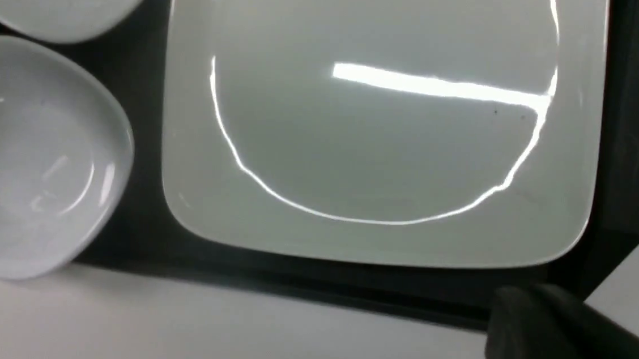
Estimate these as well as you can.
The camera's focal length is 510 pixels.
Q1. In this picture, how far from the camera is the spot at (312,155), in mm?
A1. 303 millimetres

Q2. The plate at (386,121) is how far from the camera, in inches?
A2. 11.8 inches

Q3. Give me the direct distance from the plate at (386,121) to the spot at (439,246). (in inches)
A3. 3.1 inches

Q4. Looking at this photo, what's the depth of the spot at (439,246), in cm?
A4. 29.2 centimetres

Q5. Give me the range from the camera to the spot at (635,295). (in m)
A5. 0.283 metres

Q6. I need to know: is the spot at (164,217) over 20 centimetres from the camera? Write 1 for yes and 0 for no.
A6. 1

